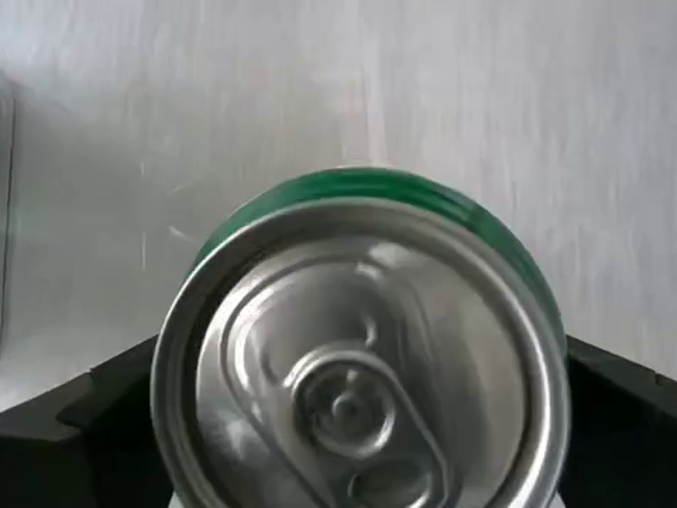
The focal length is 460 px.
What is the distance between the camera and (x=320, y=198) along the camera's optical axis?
0.070 meters

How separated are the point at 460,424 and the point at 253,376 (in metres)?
0.032

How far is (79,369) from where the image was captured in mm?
184

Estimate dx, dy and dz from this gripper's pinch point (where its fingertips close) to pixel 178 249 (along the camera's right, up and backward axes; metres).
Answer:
(-0.074, 0.022, -0.081)

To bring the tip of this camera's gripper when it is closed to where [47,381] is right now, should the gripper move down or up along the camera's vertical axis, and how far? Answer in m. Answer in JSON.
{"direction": "down", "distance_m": 0.033}

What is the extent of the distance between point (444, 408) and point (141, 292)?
0.155 m

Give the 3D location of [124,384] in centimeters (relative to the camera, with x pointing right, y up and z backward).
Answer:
(-3.3, -2.0, -6.8)

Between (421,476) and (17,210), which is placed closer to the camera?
(421,476)

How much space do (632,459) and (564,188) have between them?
0.149 metres

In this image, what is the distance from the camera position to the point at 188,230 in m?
0.192

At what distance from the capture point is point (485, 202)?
0.639ft

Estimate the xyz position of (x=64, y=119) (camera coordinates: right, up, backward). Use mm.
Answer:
(-123, 60, -199)

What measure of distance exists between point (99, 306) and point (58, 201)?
0.166 ft

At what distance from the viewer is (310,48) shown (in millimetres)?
204

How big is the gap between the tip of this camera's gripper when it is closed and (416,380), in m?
0.041

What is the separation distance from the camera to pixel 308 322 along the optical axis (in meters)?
0.070

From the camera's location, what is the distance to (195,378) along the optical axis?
0.237ft

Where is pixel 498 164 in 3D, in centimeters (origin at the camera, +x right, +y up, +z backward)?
(6.8, 3.8, -19.7)

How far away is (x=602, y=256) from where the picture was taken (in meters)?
0.192

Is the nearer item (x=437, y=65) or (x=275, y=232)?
(x=275, y=232)

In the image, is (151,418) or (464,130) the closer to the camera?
(151,418)

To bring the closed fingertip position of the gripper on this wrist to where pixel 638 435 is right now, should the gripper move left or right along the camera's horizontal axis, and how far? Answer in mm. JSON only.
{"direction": "right", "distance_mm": 38}

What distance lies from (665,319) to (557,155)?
79 mm

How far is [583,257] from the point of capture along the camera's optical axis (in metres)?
0.192
